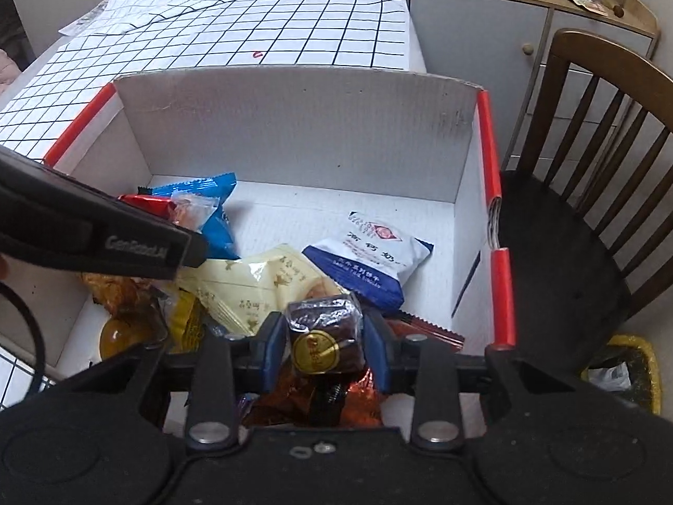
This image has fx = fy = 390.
> Tell me how wide the gold round label at pixel (314, 349) is.
1.7 centimetres
> Compute the depth of the gold round label at pixel (314, 349) in camera coordinates.
13.3 centimetres
